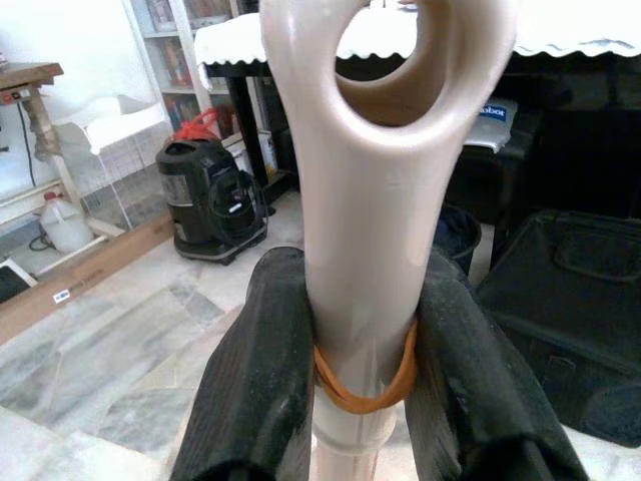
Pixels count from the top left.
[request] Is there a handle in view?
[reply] yes
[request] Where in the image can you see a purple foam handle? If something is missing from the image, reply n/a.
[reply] n/a
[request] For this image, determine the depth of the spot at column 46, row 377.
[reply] 1.130 metres
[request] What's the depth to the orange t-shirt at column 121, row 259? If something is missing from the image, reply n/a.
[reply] n/a
